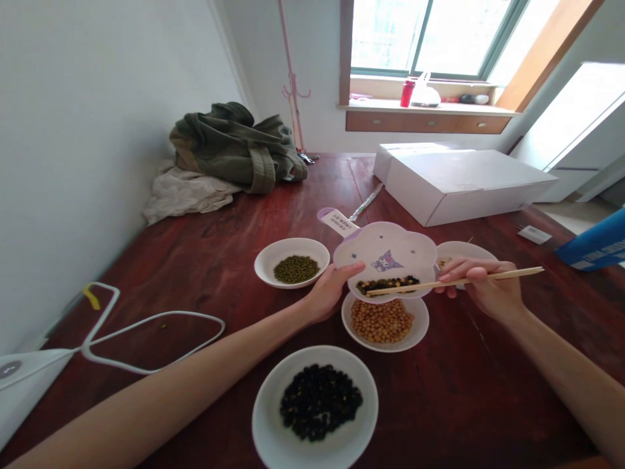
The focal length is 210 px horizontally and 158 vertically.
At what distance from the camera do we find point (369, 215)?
508 mm

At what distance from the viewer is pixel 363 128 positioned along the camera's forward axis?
157.9 centimetres

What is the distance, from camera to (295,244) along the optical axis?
1.290ft

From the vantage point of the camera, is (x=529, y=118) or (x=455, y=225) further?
(x=529, y=118)

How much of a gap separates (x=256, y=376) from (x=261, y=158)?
55.4 cm

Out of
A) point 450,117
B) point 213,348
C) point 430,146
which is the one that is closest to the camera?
point 213,348

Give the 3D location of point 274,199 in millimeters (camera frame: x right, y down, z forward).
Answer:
(-97, -123, 579)

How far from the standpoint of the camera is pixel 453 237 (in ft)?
1.394

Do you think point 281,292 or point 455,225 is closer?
point 281,292

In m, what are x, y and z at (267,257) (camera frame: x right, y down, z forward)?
(-0.074, 0.052, 0.376)

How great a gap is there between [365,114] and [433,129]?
0.626 m

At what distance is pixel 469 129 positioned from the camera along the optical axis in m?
1.579

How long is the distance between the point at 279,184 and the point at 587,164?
2.547m

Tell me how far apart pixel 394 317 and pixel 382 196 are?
42.4cm

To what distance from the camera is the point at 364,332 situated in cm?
28.3

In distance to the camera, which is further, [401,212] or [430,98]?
[430,98]

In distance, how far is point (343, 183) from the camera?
24.82 inches

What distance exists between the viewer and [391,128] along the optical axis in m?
1.531

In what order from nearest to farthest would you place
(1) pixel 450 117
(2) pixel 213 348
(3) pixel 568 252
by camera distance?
(2) pixel 213 348 < (3) pixel 568 252 < (1) pixel 450 117

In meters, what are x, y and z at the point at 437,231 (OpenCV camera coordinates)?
(0.296, -0.011, 0.444)

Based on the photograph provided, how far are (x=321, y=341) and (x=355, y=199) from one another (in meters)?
0.434

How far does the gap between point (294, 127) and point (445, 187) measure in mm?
1423

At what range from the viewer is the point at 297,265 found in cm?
39.2
